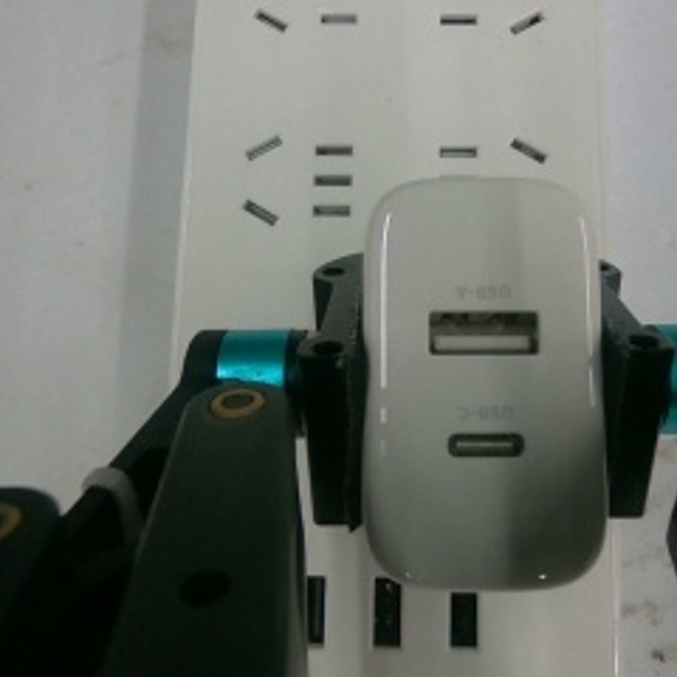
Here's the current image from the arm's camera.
Operator: Asked to hand over the left-hand one of the two as seen in the picture, which would you give, the power strip or the white plug adapter?
Robot: The power strip.
Operator: If the picture were reflected across its vertical centre line, is the white plug adapter then to the left or right of the power strip?
Robot: Left.
Operator: At a constant speed, which of the white plug adapter or the power strip would the camera reach sooner if heading straight for it?
Robot: The white plug adapter.
Operator: If a horizontal line swept down the image from its top edge, which would it touch first, the white plug adapter or the power strip?
Robot: The power strip.
